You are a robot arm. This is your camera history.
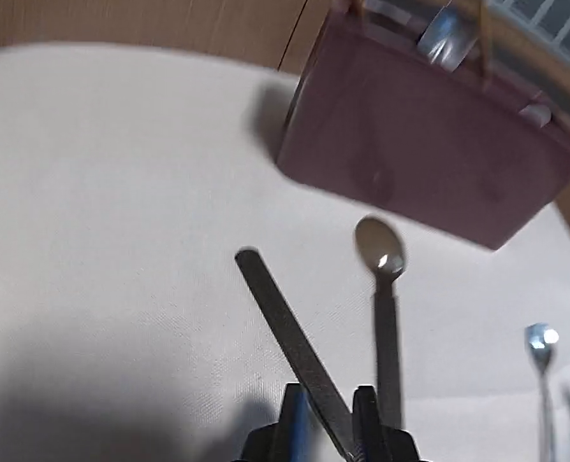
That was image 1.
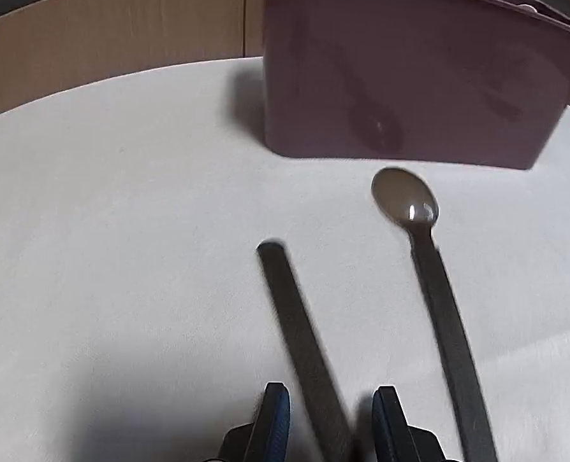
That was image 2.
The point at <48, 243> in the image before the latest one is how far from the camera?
about 160 millimetres

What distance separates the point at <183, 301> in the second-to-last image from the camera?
about 163 millimetres

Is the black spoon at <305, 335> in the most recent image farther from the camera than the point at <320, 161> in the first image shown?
no

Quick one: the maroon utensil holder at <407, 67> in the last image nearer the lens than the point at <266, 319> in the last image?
no

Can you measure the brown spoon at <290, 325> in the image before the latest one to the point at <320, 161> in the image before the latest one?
about 102 millimetres

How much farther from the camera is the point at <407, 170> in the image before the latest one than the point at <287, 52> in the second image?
55 millimetres

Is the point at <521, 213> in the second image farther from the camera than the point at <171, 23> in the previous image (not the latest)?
no

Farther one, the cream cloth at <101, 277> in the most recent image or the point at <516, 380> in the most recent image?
the cream cloth at <101, 277> in the most recent image

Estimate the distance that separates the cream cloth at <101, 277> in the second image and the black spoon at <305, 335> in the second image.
about 90 millimetres

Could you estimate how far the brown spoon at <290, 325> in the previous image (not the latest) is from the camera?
about 171 millimetres

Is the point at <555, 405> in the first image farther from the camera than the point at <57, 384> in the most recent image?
yes

